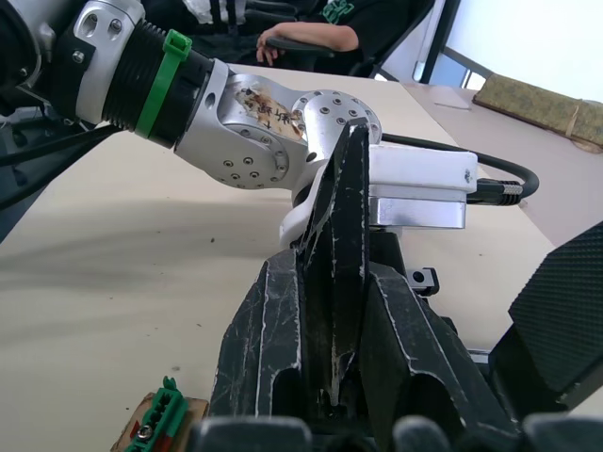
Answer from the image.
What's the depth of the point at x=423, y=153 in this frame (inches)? 4.5
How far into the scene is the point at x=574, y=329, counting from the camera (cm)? 7.8
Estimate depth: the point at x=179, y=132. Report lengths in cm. 19.4
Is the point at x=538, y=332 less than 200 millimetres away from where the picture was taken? yes
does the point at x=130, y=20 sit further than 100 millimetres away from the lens yes
